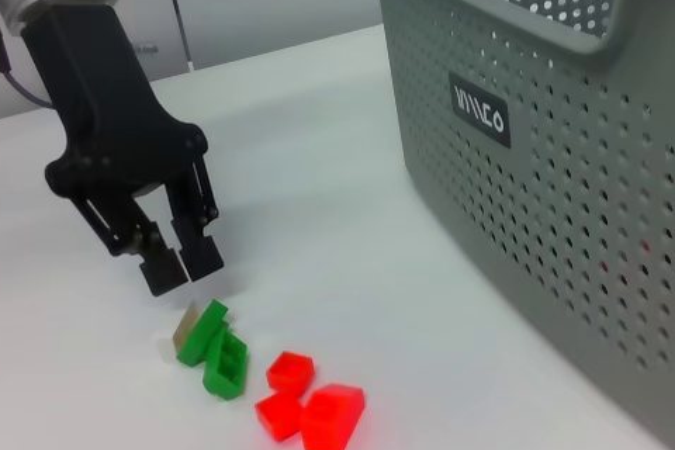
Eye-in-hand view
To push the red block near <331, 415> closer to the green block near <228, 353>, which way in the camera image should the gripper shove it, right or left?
Left.
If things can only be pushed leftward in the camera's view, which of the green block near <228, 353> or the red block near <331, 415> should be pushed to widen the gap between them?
The green block.
